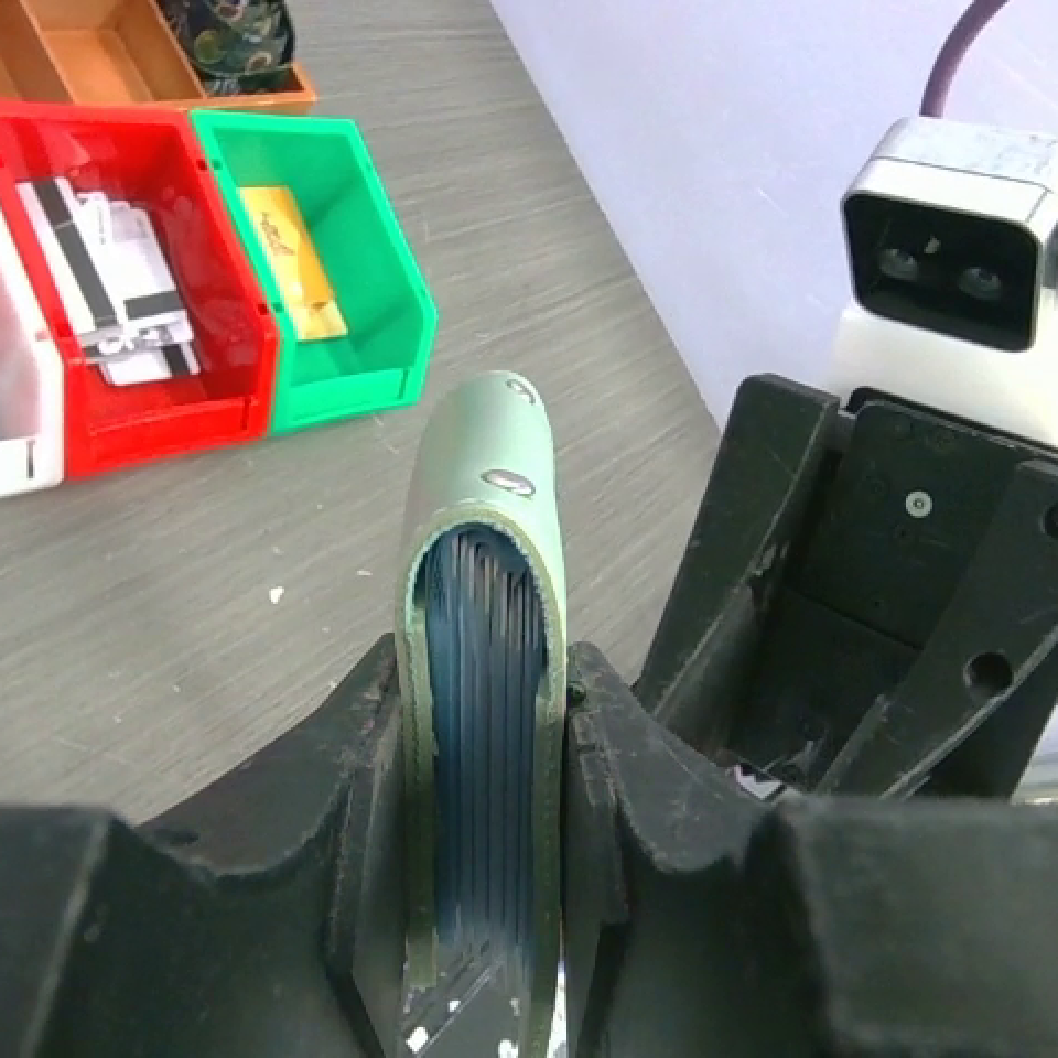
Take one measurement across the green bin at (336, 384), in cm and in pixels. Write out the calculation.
Actual span ~ 18.6 cm
Edges: (289, 117), (364, 414)
Span in pixels = sqrt((364 - 289)**2 + (414 - 117)**2) = 306 px
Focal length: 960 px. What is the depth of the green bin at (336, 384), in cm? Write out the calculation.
Distance from the camera = focal length * actual span / span in pixels = 960 * 18.6 / 306 = 58.4 cm
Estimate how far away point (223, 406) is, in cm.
52.5
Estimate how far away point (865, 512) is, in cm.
21.7
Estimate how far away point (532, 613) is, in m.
0.122
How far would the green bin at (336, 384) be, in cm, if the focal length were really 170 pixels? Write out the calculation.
Distance from the camera = focal length * actual span / span in pixels = 170 * 18.6 / 306 = 10.3 cm
